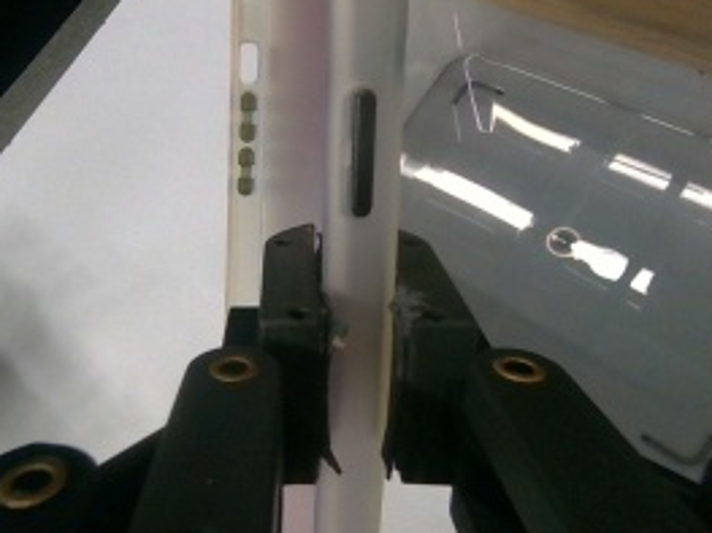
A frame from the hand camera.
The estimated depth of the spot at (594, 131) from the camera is 13 inches.
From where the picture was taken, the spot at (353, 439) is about 3 inches away.
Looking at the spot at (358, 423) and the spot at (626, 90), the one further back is the spot at (626, 90).
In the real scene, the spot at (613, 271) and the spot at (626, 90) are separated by 4 inches, point to point.
